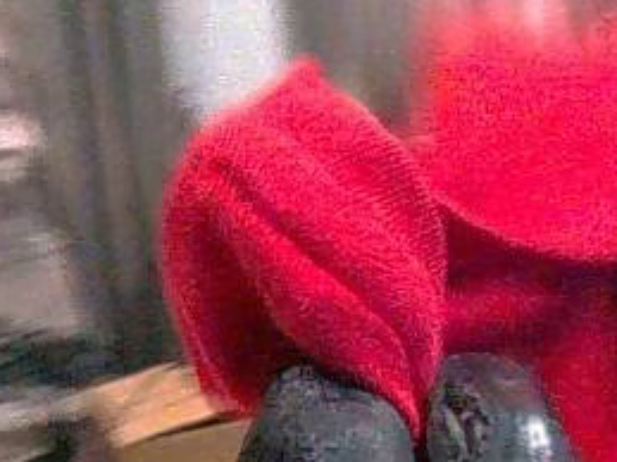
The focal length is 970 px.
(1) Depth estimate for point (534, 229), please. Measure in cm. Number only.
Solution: 11.7
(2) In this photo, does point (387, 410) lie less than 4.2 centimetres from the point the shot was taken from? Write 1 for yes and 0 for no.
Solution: 0
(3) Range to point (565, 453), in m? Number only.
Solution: 0.073
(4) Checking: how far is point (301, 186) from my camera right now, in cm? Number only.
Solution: 8.8
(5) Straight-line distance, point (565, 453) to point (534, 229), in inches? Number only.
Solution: 1.9
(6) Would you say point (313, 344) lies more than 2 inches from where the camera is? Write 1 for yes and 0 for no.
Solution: 1
